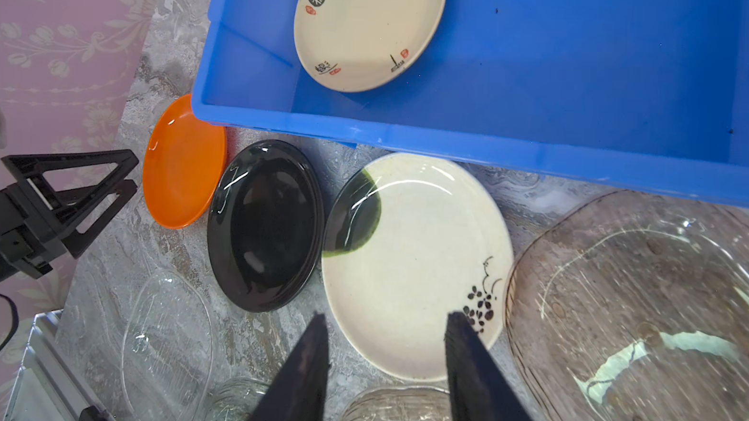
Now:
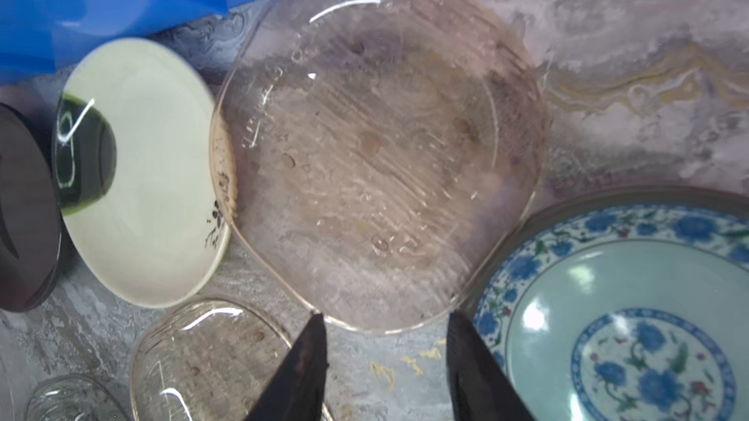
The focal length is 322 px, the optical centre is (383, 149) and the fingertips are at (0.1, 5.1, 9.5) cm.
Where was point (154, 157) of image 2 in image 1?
[413, 242]
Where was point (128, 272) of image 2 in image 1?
[359, 325]
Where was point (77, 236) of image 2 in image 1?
[327, 276]
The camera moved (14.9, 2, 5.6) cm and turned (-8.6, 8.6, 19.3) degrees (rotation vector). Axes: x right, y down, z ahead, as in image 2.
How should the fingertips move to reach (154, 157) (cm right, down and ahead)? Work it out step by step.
In image 1: (413, 242)
Lens distortion: small
With the camera's turn undone = (413, 242) rotated by (8.6, -8.6, -19.3) degrees = (385, 185)
Parallax in x = 385 - 154 = 231 px
Pixels from centre = 385 - 383 = 2 px
Depth = (focal length * move right - pixels from centre * move ahead) / parallax = (322 * 14.9 - 2 * 5.6) / 231 = (4797.8 - 11.2) / 231 = 4786.6 / 231 = 20.7 cm
Right of the camera = (x - centre x) * depth / focal length = (154 - 383) * 20.7 / 322 = -14.7 cm
Down from the camera = (y - centre y) * depth / focal length = (157 - 149) * 20.7 / 322 = 0.5 cm
Offset = (right, down, depth) - fingertips = (-14.7, 0.5, 20.7) - (0.1, 5.1, 9.5) = (-14.8, -4.6, 11.2) cm
If I closed now, would that point be between the fingertips? no
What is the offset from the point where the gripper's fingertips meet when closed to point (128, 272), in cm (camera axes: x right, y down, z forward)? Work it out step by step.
In image 1: (359, 325)
Lens distortion: small
With the camera's turn undone = (359, 325) rotated by (8.6, -8.6, -19.3) degrees = (363, 274)
Parallax in x = 363 - 128 = 235 px
Pixels from centre = 363 - 383 = -20 px
Depth = (focal length * move right - pixels from centre * move ahead) / parallax = (322 * 14.9 - (-20) * 5.6) / 235 = (4797.8 - (-112)) / 235 = 4909.8 / 235 = 20.9 cm
Right of the camera ~ -16.6 cm
Down from the camera ~ 7.5 cm
Offset = (right, down, depth) - fingertips = (-16.6, 7.5, 20.9) - (0.1, 5.1, 9.5) = (-16.7, 2.4, 11.4) cm
If I closed now, would that point be between the fingertips? no
